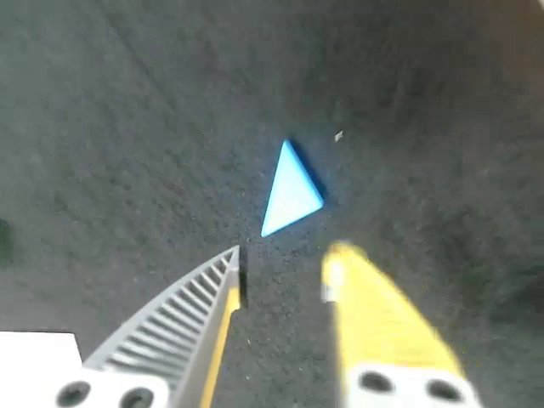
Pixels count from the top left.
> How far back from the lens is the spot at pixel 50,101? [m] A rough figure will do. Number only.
0.21
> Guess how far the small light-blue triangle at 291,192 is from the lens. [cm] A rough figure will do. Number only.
19
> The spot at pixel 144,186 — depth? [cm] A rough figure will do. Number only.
21
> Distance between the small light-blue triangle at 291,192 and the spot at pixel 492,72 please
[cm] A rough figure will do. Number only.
10
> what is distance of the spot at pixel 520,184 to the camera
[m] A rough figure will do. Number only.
0.16
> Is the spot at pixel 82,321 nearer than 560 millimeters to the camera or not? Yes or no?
Yes.
